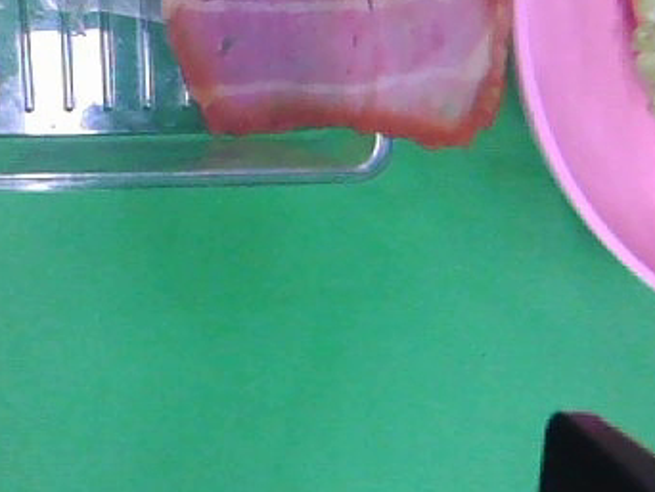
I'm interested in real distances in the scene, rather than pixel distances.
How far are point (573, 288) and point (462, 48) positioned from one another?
13.1cm

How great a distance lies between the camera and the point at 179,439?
0.950 ft

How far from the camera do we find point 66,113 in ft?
0.860

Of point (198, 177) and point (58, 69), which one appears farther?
point (58, 69)

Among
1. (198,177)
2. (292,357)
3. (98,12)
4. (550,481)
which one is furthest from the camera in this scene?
(292,357)

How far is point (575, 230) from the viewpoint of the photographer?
0.958 ft

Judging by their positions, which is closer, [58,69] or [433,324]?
[58,69]

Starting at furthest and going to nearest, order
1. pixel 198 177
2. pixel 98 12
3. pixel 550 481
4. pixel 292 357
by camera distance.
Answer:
pixel 292 357 → pixel 98 12 → pixel 198 177 → pixel 550 481

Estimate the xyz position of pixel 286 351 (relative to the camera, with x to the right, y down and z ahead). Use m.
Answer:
(-0.013, 0.032, 0.288)

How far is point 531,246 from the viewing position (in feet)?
0.956

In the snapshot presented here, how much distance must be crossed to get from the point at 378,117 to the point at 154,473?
0.139 m

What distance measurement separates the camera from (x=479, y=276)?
29.1cm

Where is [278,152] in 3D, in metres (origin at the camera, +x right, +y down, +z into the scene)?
(-0.014, -0.027, 0.272)

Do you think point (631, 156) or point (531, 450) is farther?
point (531, 450)

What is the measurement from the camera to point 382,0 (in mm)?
215

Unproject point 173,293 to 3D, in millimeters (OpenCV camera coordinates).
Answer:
(-46, 14, 279)

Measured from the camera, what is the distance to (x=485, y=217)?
28.7cm

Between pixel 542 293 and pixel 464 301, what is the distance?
24mm

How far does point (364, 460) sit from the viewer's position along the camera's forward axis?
30.0cm

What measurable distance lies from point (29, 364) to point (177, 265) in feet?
0.176

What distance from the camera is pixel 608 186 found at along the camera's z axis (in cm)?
27.1

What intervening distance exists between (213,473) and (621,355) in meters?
0.132
